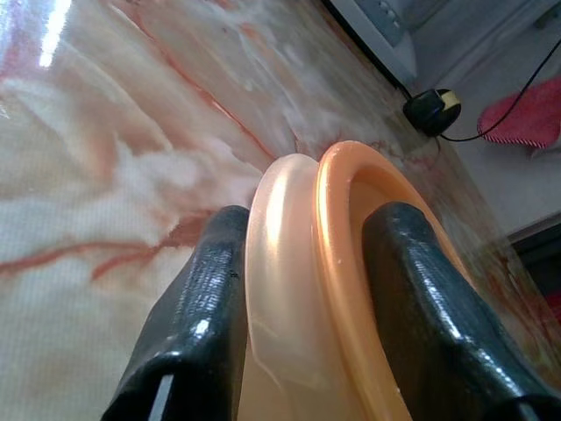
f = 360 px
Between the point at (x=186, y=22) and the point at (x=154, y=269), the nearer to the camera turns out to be the point at (x=154, y=269).
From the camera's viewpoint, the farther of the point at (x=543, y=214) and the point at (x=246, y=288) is the point at (x=543, y=214).
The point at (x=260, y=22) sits 33 cm from the camera.
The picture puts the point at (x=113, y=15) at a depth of 19 cm.
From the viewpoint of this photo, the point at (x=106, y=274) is 12 cm away.
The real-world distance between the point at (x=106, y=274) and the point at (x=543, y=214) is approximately 80 cm.
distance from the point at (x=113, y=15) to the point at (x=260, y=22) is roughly 17 cm
